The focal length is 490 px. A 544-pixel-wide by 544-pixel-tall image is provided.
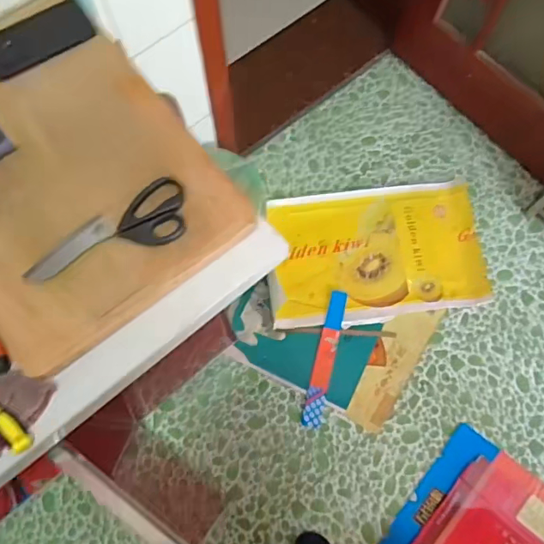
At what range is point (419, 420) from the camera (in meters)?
1.316

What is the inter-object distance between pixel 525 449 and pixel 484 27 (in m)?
1.116

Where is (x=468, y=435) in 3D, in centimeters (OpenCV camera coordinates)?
(53.1, 44.4, 129.8)

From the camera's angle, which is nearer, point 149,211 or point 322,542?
point 149,211

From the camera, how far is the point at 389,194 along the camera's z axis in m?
1.443

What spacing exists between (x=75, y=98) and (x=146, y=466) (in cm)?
93.8

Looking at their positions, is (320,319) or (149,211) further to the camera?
(320,319)

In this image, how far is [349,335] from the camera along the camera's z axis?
1.369 metres

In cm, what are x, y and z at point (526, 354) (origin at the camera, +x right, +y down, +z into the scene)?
(71.9, 23.6, 136.6)

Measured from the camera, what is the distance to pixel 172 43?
1.173 m

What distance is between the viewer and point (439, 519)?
1226mm

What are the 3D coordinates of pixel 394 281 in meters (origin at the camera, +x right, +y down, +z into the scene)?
(0.358, 0.031, 1.421)

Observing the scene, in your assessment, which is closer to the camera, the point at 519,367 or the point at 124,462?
the point at 124,462

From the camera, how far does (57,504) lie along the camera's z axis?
1214 mm

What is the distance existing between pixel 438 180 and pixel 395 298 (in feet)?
1.284

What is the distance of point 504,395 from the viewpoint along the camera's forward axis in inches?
52.56

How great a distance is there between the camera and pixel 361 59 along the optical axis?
1597 millimetres

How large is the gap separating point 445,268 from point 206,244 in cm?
99.7

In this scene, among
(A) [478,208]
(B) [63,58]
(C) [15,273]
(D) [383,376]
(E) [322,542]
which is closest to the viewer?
(C) [15,273]

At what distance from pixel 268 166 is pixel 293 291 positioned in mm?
420

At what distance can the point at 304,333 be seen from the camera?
1.364 m

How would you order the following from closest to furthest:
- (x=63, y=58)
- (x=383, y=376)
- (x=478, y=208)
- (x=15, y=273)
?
(x=15, y=273)
(x=63, y=58)
(x=383, y=376)
(x=478, y=208)

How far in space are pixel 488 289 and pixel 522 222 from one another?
0.235 metres
